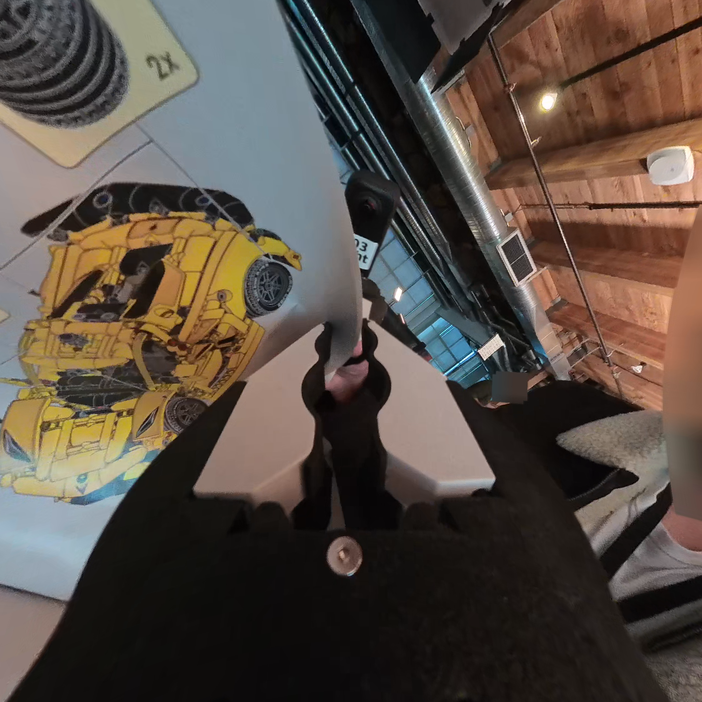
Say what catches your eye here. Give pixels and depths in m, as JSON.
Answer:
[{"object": "booklet", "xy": [182, 265], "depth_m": 0.108}]

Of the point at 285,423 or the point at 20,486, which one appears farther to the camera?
the point at 20,486

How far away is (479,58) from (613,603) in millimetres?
3912

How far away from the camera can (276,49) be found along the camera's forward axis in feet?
0.245

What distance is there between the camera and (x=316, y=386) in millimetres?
101

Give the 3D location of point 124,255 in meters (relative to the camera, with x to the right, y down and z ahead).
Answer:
(-0.077, -0.032, 0.100)

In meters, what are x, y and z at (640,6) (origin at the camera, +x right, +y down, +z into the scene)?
(1.857, -2.206, 1.888)

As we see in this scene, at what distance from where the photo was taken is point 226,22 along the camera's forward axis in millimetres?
69

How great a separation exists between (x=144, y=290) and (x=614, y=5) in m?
3.503

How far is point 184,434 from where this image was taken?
76 mm

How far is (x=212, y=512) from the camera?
0.196 ft

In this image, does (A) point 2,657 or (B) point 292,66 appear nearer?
(B) point 292,66

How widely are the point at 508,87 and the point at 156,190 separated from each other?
3361 mm

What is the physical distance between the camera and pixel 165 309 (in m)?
0.114

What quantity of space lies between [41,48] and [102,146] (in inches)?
0.76

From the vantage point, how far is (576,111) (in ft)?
8.773

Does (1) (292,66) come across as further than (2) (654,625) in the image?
No

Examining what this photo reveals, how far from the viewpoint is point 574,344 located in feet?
15.922
